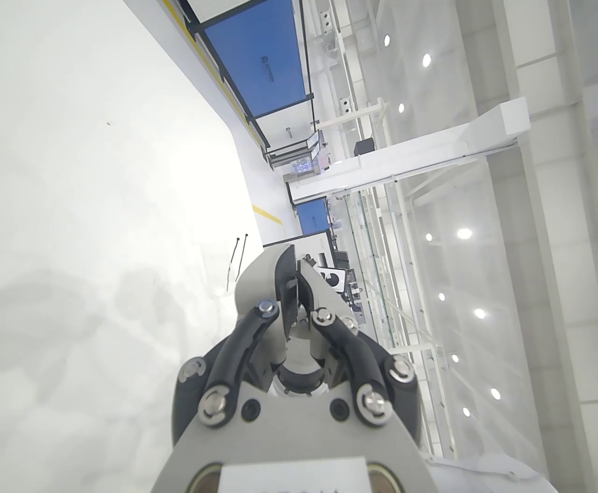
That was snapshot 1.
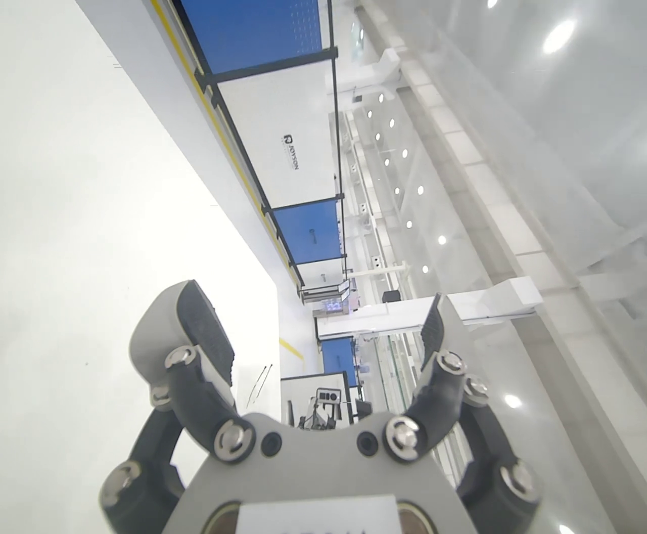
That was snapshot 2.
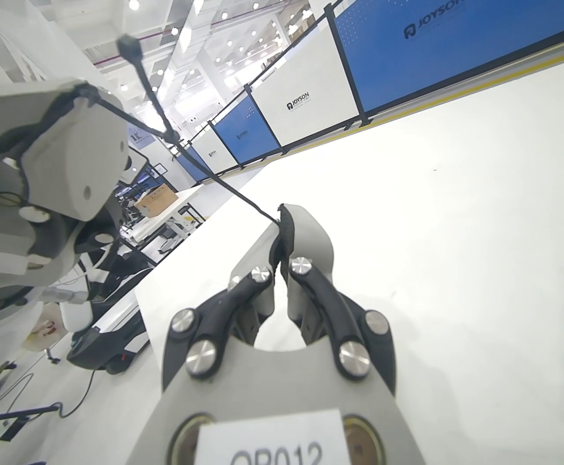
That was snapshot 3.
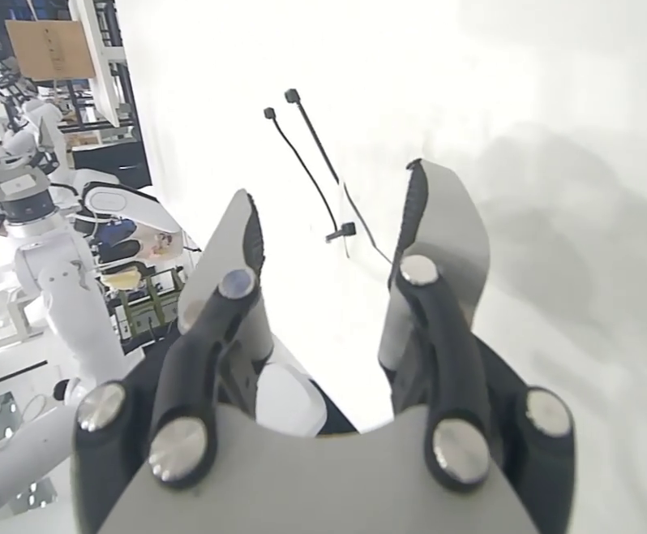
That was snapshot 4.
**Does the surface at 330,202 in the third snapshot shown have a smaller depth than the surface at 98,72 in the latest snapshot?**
yep

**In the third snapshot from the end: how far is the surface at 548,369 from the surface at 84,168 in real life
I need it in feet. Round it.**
16 ft

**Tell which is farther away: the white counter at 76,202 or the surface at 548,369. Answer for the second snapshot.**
the surface at 548,369

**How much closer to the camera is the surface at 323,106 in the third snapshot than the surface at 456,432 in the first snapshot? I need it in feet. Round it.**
7 ft

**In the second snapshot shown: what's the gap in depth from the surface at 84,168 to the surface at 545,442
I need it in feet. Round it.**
9 ft

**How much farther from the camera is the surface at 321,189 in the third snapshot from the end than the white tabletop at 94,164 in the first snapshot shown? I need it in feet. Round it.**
7 ft

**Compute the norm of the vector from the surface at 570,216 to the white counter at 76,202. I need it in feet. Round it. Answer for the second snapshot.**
15 ft

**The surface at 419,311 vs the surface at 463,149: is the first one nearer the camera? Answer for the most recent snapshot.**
yep

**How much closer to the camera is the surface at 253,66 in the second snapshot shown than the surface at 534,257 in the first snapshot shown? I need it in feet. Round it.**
3 ft

